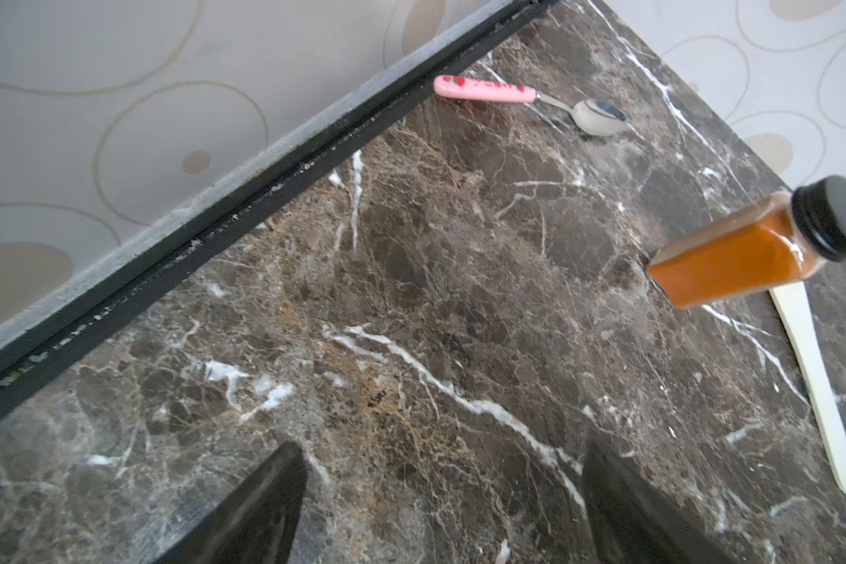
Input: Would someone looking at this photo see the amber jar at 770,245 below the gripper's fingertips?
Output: No
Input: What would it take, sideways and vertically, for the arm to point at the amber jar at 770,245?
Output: Right by 19.1 centimetres / up by 2.2 centimetres
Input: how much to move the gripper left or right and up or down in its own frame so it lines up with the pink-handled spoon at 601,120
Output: Right by 14.3 centimetres / up by 8.0 centimetres
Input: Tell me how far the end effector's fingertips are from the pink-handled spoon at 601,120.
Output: Roughly 30.0 centimetres
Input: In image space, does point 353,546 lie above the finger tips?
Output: No
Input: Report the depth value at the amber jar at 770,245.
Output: Roughly 18.3 centimetres
